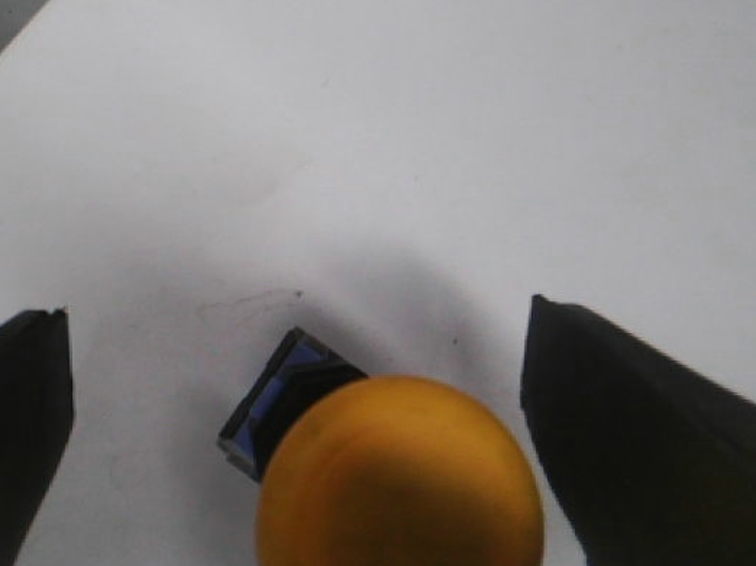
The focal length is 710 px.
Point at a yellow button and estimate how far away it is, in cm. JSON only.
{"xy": [400, 484], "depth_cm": 9.4}
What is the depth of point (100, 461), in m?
0.16
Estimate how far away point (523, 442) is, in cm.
17.6
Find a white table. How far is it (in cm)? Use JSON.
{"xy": [414, 91], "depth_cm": 18.5}
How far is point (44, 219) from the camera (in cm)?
16.8
